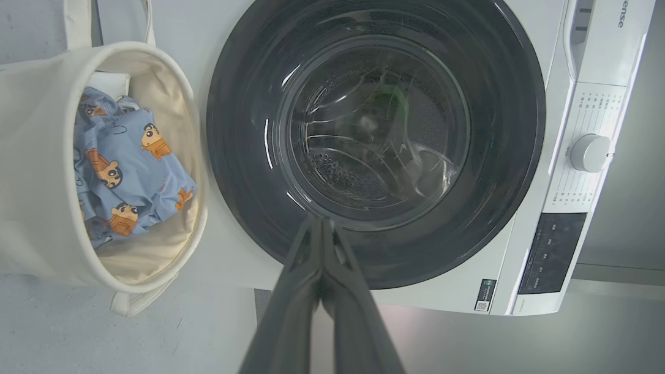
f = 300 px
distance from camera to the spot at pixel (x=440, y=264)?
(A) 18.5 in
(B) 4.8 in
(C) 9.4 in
(A) 18.5 in
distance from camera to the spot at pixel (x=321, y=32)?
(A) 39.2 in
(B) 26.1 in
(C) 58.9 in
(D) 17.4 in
(D) 17.4 in
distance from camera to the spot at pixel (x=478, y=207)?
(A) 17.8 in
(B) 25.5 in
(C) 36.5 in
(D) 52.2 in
(A) 17.8 in
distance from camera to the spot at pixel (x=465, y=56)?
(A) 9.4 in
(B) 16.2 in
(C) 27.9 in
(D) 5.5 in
(B) 16.2 in
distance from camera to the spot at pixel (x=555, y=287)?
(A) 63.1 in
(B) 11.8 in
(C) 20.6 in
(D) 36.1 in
(C) 20.6 in
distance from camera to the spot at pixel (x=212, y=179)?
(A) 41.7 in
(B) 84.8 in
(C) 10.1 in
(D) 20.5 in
(D) 20.5 in
